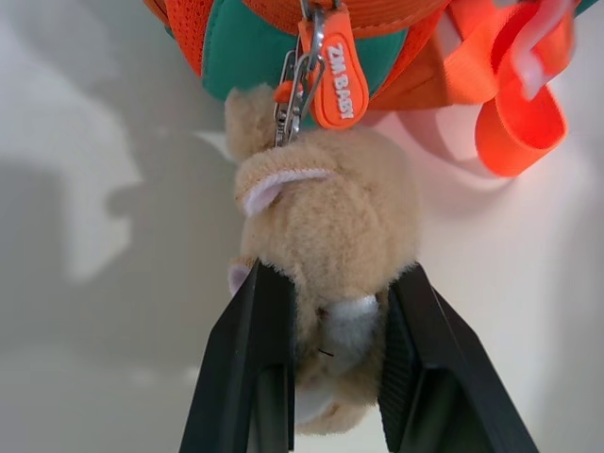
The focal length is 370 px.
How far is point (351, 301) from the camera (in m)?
0.071
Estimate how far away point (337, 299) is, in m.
0.071
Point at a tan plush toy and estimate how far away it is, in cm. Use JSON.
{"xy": [327, 227], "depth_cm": 7.0}
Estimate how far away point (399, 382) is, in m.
0.067
